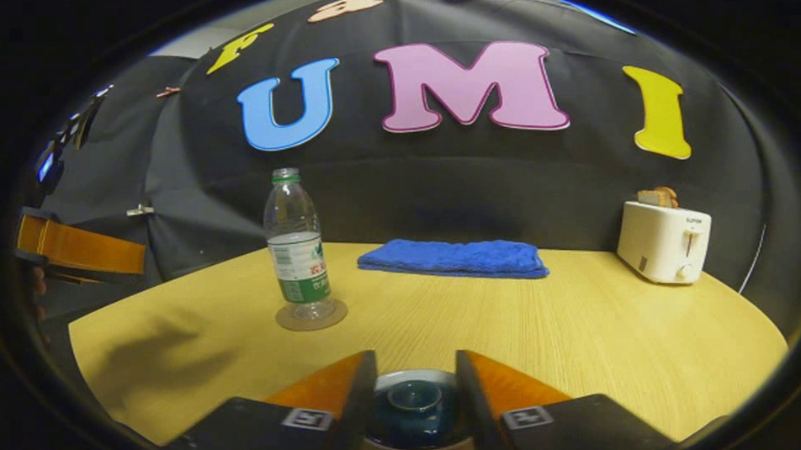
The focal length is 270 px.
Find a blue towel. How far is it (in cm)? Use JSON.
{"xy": [478, 260], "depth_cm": 49.5}
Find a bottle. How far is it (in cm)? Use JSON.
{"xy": [291, 219], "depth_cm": 28.3}
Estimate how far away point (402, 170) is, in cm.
57.7
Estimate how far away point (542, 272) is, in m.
0.435
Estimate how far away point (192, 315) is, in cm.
32.2
